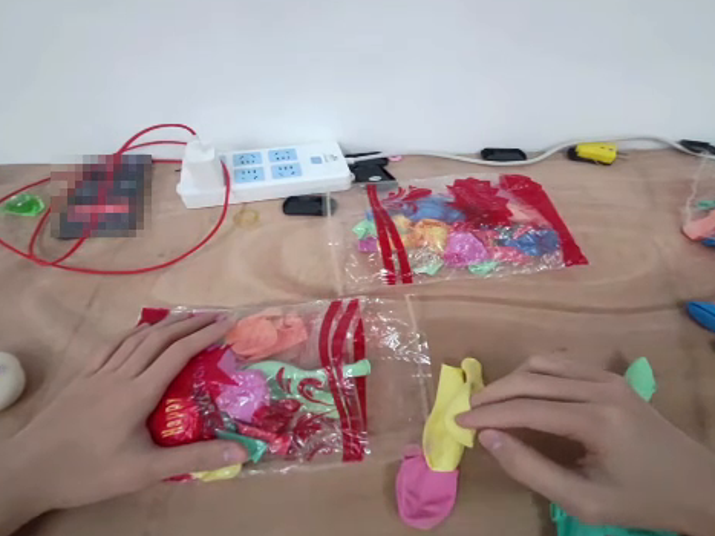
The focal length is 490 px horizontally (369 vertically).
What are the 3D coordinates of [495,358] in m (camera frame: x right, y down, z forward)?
(0.113, 0.093, 0.424)

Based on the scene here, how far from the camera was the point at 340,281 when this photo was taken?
46.3 centimetres

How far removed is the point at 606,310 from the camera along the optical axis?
451 millimetres

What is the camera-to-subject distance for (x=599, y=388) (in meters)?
0.304

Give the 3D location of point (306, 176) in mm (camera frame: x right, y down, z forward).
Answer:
(-58, -139, 538)

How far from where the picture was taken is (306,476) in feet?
1.201

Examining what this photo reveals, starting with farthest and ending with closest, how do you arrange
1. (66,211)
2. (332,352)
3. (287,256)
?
(66,211)
(287,256)
(332,352)

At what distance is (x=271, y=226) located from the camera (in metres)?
0.529

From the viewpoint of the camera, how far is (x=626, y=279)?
47.1cm

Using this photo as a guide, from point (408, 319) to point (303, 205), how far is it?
8.44 inches

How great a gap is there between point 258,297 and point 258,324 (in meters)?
0.057

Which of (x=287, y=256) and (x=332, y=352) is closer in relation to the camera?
(x=332, y=352)

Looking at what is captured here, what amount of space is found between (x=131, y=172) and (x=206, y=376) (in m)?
0.395

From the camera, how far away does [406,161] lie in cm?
59.7

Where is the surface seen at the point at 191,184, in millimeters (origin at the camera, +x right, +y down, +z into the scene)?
(-181, -121, 522)

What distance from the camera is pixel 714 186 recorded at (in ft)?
1.728

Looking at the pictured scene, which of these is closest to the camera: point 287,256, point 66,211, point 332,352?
point 332,352

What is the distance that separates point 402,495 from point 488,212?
0.298 metres

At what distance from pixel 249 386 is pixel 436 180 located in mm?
309

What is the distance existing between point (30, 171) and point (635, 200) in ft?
2.454

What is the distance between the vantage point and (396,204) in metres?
0.491

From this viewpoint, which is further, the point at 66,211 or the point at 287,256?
the point at 66,211
